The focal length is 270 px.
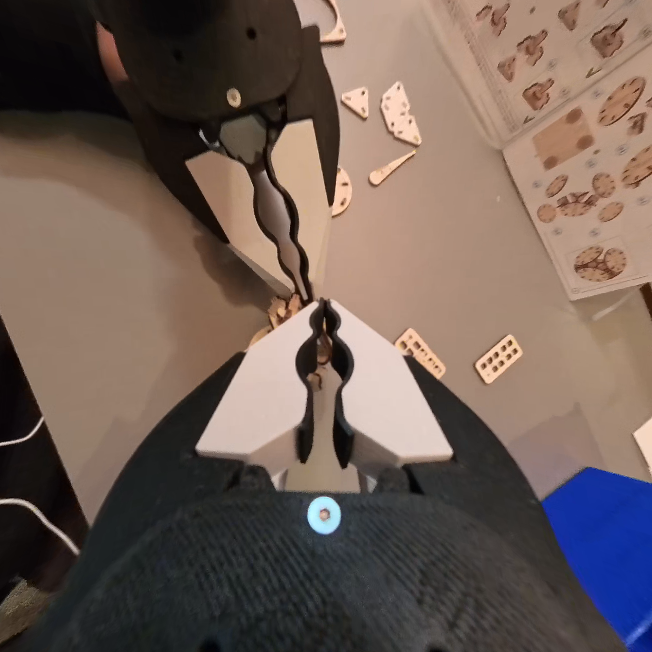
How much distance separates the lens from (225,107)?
0.119m

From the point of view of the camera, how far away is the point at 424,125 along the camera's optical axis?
0.276 m

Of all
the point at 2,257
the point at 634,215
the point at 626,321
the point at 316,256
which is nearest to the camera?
the point at 316,256

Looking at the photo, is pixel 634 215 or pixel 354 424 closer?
pixel 354 424

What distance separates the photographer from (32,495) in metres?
0.187

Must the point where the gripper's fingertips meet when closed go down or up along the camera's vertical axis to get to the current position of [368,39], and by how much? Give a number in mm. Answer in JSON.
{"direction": "up", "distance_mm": 267}

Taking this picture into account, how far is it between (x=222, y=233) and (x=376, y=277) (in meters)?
0.146

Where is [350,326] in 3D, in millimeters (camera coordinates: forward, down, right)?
(110, 0, 10)

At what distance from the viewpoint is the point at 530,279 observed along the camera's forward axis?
0.950ft

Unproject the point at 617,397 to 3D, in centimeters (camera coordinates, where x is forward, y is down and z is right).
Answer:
(30.3, 7.9, 32.3)

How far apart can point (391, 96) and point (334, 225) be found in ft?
0.479

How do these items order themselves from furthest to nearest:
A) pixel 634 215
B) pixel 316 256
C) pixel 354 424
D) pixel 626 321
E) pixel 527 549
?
pixel 626 321 → pixel 634 215 → pixel 316 256 → pixel 354 424 → pixel 527 549

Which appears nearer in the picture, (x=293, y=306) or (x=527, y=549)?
(x=527, y=549)

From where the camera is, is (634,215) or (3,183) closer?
(3,183)

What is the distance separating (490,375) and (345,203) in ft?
0.698

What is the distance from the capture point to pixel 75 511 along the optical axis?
20.5 cm

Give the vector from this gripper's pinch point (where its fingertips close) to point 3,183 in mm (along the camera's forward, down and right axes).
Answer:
(37, -84, -224)

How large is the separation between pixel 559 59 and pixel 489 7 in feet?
0.264

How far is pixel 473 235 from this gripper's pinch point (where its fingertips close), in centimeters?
21.0

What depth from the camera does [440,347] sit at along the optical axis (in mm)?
259

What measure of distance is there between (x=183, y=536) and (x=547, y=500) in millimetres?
349

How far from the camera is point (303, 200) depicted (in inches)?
5.75

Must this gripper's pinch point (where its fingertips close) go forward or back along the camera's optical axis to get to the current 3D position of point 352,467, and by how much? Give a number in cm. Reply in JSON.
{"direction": "forward", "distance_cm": 7.8}

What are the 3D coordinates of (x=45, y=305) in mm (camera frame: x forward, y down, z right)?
(190, -14, -195)

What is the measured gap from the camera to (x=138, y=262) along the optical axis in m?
0.206

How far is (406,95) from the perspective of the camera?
0.274 meters

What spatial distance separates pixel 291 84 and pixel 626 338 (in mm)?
425
